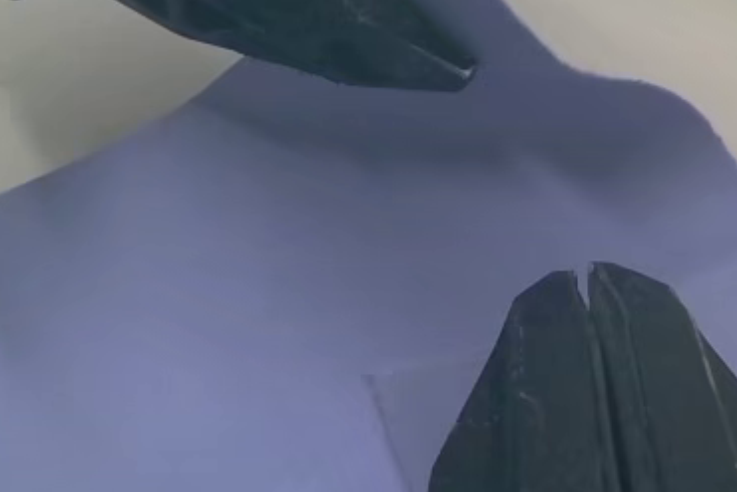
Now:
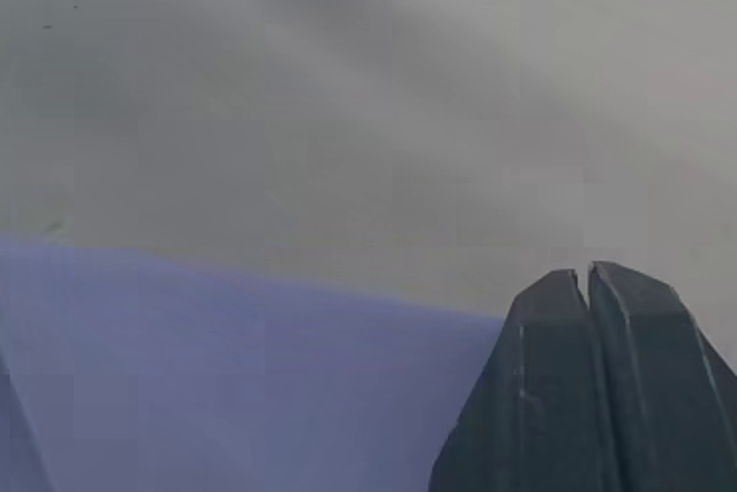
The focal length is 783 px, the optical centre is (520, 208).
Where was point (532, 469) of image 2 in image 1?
on the gripper
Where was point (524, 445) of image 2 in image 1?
on the gripper
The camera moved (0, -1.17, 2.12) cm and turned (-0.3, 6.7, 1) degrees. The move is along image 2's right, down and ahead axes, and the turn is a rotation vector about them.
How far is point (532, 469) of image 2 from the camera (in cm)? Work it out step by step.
Match in image 1: it moves with the camera, so can't triangulate
Depth ≈ 6.2 cm
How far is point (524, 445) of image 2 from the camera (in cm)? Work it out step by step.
Match in image 1: it moves with the camera, so can't triangulate
Depth ≈ 6.3 cm
